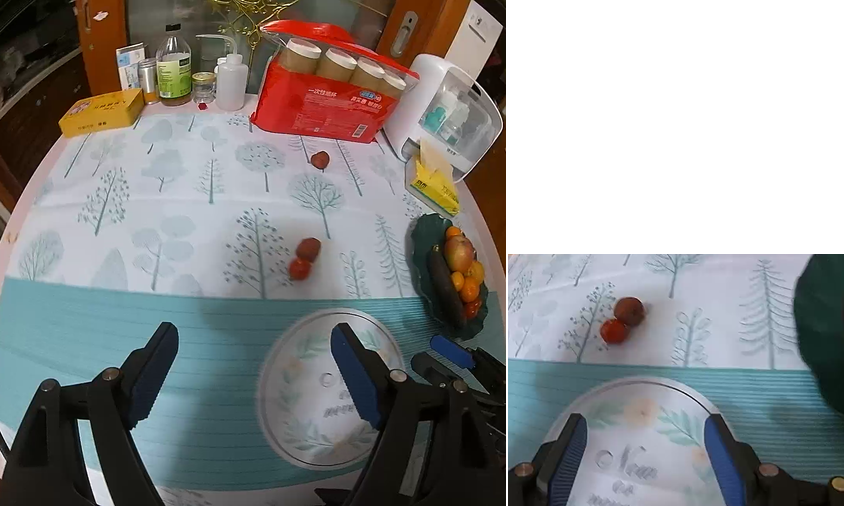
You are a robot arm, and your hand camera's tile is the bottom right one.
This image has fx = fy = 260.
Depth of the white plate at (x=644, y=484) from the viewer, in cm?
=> 19.5cm.
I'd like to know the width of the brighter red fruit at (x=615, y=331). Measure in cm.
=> 2.8cm.
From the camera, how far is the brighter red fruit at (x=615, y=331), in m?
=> 0.272m.
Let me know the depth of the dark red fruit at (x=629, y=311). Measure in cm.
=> 27.1cm.
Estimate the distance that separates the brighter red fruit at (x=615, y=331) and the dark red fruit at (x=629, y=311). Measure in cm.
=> 2.7cm.
